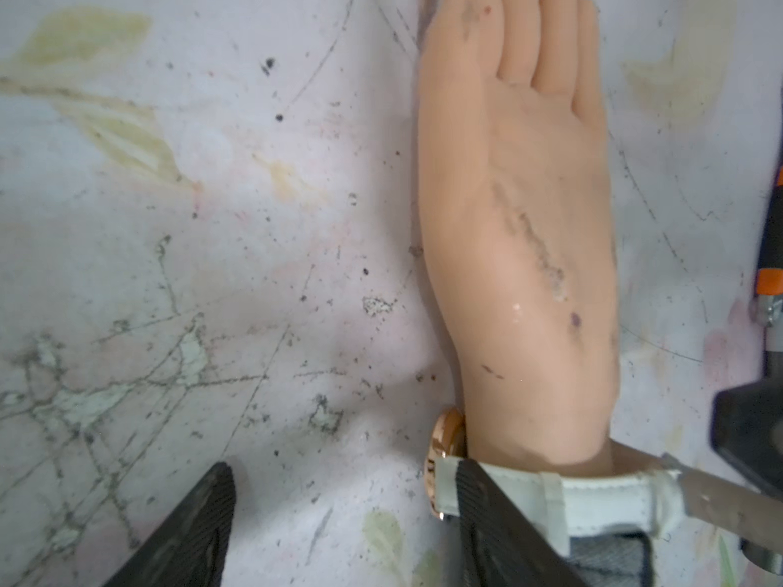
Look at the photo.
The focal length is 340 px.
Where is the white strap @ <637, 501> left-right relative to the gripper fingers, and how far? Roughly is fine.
right: 0.09 metres
